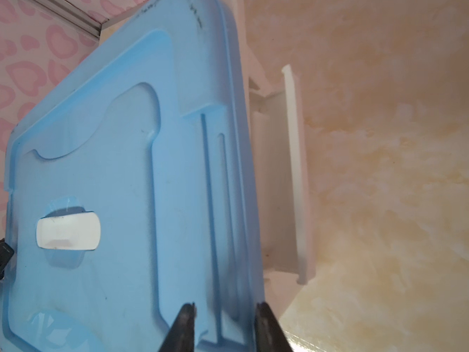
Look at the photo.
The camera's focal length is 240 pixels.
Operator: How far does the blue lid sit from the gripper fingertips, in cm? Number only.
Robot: 10.1
